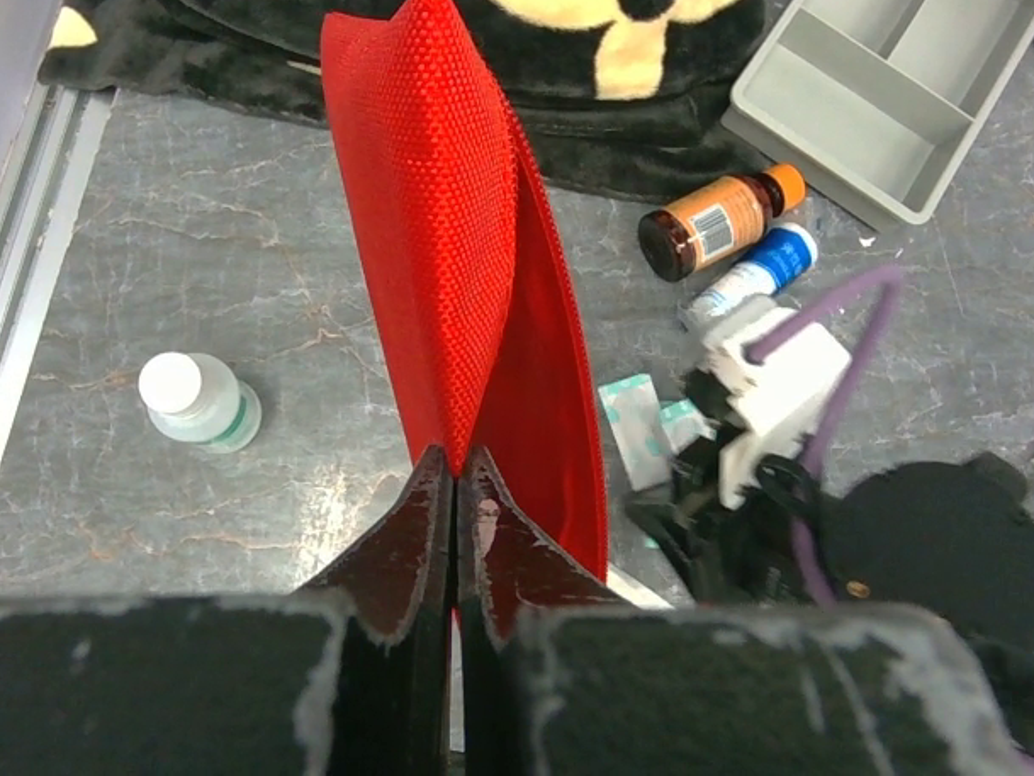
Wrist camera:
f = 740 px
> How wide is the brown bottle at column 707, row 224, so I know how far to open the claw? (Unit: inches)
around 1.7in
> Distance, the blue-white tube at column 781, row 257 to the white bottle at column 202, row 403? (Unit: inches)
around 13.3in
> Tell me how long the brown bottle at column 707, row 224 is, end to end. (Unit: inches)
around 4.1in
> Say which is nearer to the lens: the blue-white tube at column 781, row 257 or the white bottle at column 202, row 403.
the white bottle
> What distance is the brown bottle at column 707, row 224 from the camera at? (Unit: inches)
around 16.7in
